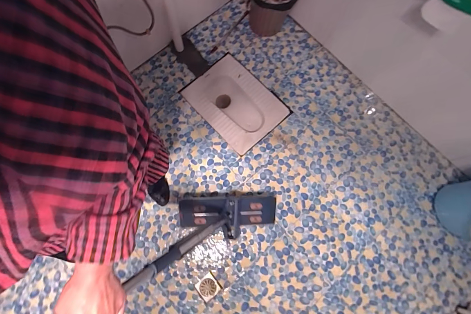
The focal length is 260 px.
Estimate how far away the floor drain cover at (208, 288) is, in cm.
115.7
